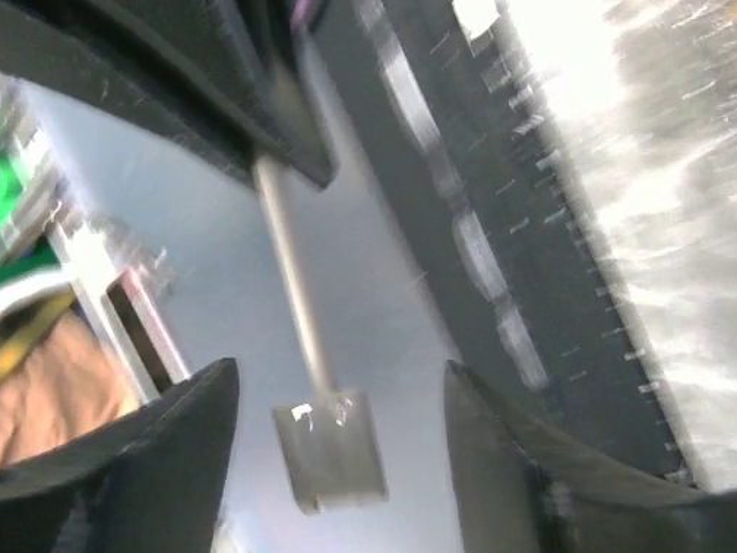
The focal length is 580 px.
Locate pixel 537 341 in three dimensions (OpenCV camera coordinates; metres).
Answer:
(0.106, 0.041, 0.360)

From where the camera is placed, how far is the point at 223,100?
0.384 ft

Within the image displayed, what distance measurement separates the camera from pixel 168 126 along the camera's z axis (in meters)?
0.12

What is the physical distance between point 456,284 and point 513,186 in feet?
0.25

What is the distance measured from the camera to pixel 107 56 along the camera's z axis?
9.9 centimetres

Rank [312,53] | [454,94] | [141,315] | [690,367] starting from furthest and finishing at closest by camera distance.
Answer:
[141,315] > [312,53] > [454,94] > [690,367]

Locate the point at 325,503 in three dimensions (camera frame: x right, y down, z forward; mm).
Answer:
(-10, 50, 124)

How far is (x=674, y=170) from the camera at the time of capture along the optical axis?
293 millimetres

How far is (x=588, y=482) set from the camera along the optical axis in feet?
0.23

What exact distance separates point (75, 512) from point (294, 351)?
43.6 centimetres

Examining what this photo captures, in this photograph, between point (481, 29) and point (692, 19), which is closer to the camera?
point (692, 19)

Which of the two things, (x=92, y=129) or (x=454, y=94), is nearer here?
(x=454, y=94)

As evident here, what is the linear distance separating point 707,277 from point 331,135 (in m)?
0.25

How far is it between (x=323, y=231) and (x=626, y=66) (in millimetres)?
230

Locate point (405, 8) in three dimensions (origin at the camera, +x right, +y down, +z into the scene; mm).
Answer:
(22, -160, 350)

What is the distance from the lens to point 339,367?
1.542 feet

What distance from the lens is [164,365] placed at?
62.8cm

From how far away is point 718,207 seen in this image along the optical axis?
0.939 ft

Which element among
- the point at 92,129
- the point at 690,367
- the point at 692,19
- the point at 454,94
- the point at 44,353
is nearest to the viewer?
the point at 692,19

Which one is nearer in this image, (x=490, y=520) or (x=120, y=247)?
(x=490, y=520)

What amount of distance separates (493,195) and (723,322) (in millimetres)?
141

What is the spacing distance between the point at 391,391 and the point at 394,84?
0.736 ft

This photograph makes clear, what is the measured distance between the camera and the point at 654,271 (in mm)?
312
